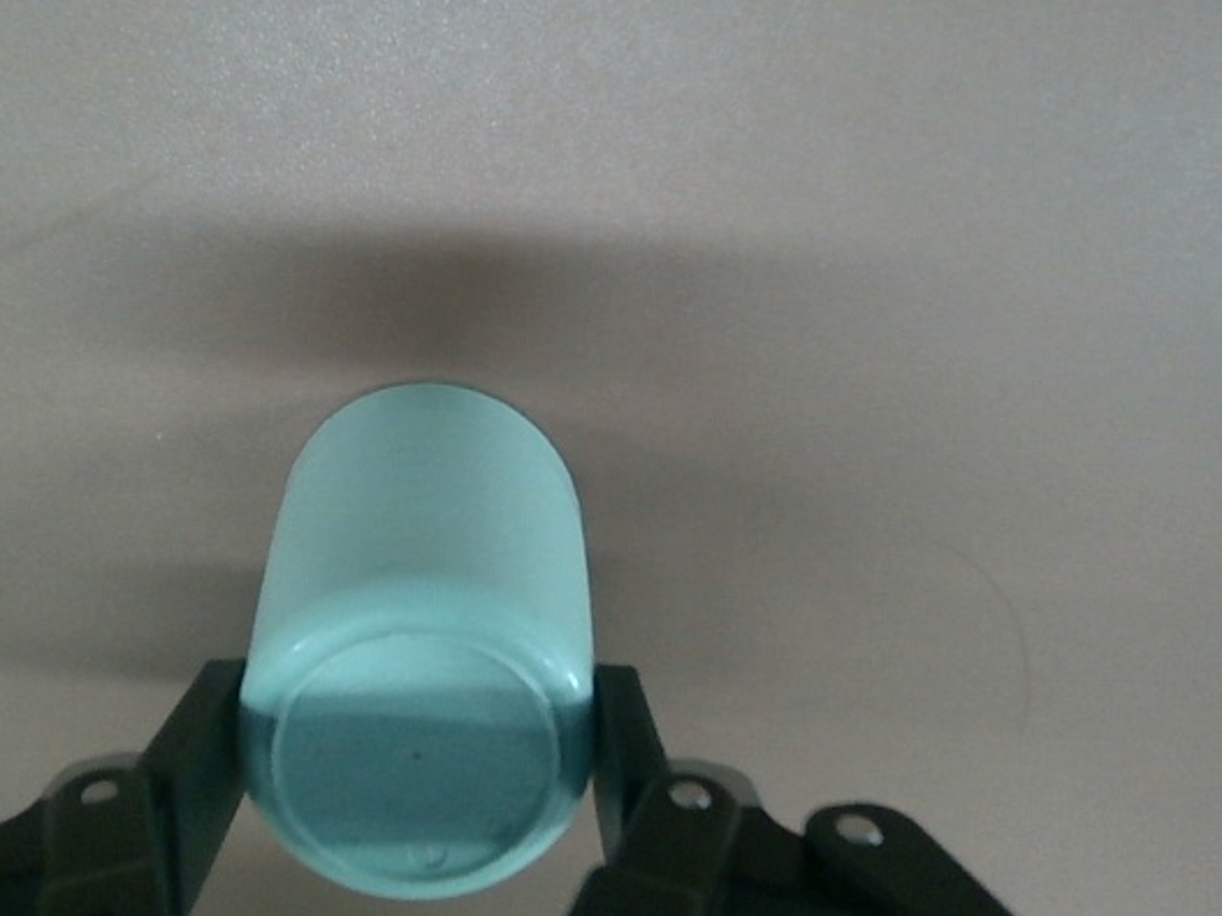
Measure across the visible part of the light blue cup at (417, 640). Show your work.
Actual size ~ 5.2 cm
Endpoints: (255, 637), (591, 644)
Apparent size = sqrt((591 - 255)**2 + (644 - 637)**2) = 336 px
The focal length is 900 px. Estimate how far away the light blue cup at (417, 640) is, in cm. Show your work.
Distance = focal length * actual size / apparent size = 900 * 5.2 / 336 = 13.9 cm
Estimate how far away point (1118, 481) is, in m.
0.217
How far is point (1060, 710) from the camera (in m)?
0.231
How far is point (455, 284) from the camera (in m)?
0.199
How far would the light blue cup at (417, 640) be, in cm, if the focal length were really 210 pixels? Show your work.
Distance = focal length * actual size / apparent size = 210 * 5.2 / 336 = 3.2 cm
